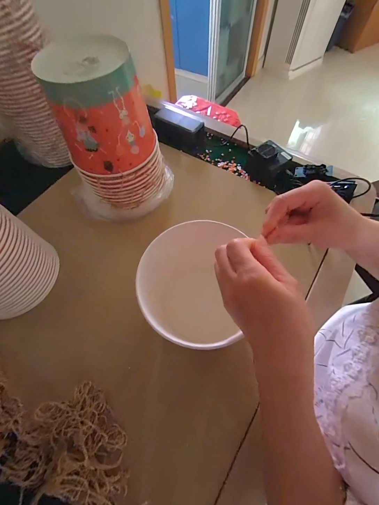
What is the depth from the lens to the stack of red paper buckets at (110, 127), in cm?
39.3
